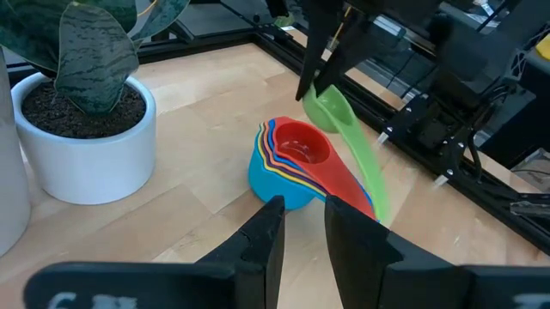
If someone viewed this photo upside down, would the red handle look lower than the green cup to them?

no

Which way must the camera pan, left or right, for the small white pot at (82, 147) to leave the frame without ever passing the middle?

right

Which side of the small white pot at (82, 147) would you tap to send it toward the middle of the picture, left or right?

left

